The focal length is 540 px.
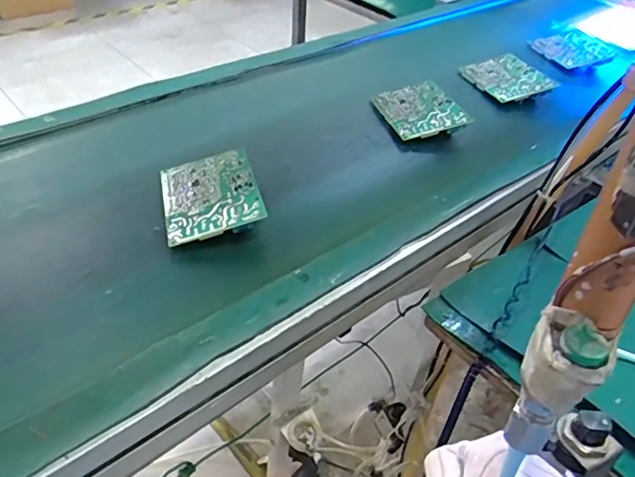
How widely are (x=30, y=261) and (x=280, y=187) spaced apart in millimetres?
285

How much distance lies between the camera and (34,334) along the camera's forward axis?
446 millimetres

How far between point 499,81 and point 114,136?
0.586 m

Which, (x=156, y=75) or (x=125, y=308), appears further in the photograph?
(x=156, y=75)

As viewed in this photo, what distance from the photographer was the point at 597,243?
19.2cm

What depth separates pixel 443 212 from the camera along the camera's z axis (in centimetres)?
60.0

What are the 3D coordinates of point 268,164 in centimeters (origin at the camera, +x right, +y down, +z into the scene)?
(-6.3, -9.6, 69.3)

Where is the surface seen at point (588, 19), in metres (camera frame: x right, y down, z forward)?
(0.630, -0.510, 1.253)

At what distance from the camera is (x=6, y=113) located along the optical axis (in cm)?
210.2

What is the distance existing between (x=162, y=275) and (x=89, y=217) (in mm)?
132

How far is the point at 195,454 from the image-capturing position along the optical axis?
1134 mm

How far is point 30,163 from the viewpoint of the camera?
653mm

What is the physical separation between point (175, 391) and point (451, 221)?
1.125ft

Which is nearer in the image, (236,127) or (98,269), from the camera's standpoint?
(98,269)

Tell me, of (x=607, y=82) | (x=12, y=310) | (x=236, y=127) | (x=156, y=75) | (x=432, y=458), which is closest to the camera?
(x=432, y=458)

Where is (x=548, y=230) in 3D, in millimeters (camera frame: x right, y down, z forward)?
(273, -9, 638)

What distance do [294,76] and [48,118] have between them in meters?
0.360

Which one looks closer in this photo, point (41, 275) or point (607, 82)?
point (41, 275)

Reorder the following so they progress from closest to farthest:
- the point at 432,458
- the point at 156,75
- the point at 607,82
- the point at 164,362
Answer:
the point at 432,458
the point at 164,362
the point at 607,82
the point at 156,75

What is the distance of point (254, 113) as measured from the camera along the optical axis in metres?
0.754

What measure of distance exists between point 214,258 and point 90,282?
0.117m

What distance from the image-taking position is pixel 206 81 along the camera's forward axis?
2.615ft

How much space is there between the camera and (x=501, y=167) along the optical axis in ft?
2.271
